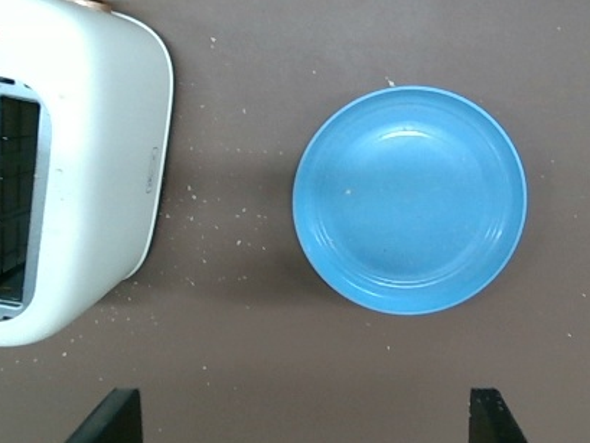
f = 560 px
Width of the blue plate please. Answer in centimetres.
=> 19.8 cm
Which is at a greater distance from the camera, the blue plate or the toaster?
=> the blue plate
